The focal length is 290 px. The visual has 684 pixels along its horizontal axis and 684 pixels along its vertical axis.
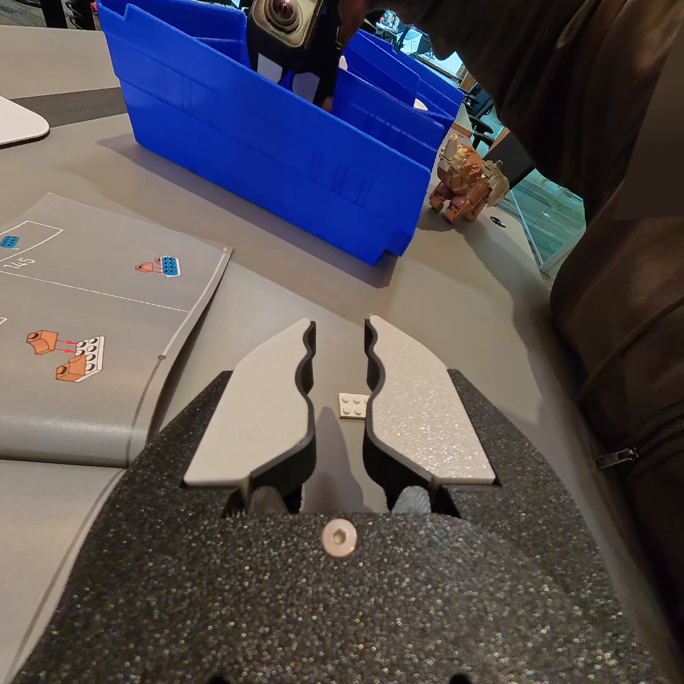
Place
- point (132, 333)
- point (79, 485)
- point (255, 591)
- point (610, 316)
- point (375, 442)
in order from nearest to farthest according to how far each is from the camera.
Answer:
1. point (255, 591)
2. point (375, 442)
3. point (79, 485)
4. point (132, 333)
5. point (610, 316)

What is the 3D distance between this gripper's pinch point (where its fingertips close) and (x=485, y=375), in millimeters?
177

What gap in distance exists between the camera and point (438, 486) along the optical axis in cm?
6.2

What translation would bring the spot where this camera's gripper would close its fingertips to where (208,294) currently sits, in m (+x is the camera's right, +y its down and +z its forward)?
(-0.089, -0.023, 0.049)

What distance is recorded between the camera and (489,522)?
0.055 m

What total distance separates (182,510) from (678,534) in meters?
0.301

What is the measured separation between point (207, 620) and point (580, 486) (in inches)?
10.91

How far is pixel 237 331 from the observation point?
194 mm

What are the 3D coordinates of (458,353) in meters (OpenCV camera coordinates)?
(0.107, 0.011, 0.264)

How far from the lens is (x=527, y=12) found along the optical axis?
29.1 centimetres

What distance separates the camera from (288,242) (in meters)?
0.275

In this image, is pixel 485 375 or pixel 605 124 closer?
pixel 485 375

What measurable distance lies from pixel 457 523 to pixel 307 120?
0.870ft

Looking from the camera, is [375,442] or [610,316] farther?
[610,316]

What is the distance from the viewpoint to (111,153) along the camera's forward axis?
26.1 centimetres

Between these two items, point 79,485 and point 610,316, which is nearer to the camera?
point 79,485

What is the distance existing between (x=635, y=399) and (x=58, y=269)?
0.405m

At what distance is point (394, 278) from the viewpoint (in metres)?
0.301

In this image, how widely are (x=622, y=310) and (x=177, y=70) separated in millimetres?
414

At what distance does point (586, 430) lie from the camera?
262mm

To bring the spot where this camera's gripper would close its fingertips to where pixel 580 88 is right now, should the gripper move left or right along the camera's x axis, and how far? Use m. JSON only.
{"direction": "right", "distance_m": 0.259}

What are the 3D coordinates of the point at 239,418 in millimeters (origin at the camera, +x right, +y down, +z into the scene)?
(-28, 20, 77)

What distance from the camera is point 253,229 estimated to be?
0.268m

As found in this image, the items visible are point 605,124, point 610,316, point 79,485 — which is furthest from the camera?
point 605,124

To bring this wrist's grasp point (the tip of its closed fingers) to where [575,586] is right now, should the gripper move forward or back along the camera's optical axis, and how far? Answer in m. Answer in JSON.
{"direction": "back", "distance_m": 0.097}

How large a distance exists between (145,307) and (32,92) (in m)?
0.307

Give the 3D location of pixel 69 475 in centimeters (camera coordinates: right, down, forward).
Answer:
(-10.3, 5.1, 10.9)
